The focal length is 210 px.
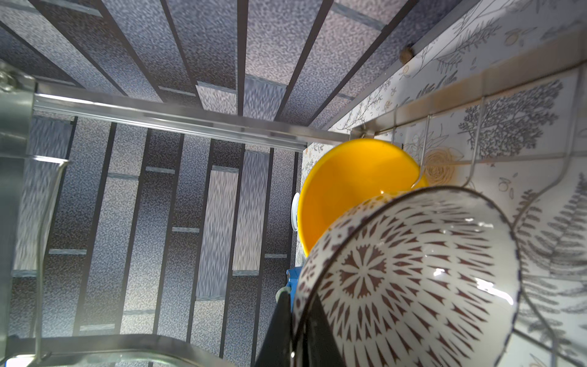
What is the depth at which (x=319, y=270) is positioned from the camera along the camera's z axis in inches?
2.81

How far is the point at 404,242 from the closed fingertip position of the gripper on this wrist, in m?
0.07

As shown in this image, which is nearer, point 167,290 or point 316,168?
point 316,168

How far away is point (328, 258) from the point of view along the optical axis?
7.1cm

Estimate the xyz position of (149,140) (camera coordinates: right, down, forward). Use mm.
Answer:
(-418, -119, 584)

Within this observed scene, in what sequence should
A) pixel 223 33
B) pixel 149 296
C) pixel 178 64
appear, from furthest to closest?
1. pixel 149 296
2. pixel 178 64
3. pixel 223 33

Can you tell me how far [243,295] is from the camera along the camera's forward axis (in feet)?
2.04

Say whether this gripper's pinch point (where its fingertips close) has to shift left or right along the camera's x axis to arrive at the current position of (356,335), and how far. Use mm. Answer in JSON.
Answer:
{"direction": "right", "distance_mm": 36}

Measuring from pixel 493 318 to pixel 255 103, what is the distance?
48.0cm

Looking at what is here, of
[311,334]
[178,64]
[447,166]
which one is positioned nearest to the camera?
[311,334]

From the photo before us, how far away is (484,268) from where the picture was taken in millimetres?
106

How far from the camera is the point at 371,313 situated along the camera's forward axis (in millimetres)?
129

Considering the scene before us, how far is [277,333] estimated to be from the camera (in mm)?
69

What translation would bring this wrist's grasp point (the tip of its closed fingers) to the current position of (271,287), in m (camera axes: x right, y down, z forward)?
(-0.080, 0.249, 0.552)

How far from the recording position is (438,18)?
23.3 centimetres

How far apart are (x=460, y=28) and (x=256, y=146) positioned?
1.833 feet

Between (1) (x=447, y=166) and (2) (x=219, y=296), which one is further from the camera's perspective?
(2) (x=219, y=296)

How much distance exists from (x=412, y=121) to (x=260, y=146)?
21.54 inches

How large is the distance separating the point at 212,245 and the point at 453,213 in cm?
62.2

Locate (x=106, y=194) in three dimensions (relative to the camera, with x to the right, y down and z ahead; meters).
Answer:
(-0.503, 0.024, 0.543)

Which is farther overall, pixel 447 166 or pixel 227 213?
pixel 227 213

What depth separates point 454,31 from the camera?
0.638ft

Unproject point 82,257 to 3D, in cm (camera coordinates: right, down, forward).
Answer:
(-54.0, 17.1, 51.7)

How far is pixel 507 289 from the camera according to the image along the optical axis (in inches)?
3.91

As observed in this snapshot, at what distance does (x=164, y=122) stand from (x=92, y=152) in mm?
193

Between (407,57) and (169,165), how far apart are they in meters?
0.61

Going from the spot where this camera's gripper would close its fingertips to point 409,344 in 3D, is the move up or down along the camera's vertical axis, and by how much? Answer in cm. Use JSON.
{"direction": "down", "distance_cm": 3.7}
